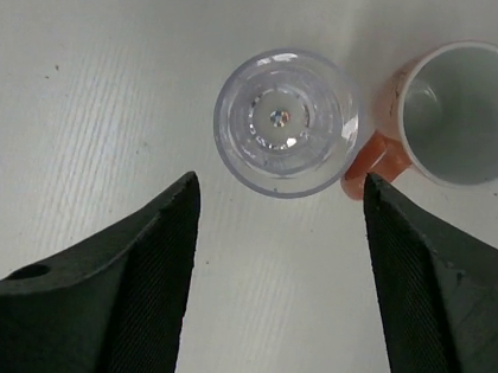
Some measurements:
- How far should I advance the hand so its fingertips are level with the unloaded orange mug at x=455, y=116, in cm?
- Approx. 13.4 centimeters
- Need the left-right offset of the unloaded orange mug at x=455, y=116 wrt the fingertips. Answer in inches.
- 4.9 inches to the right
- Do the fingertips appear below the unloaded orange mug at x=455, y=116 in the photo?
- Yes
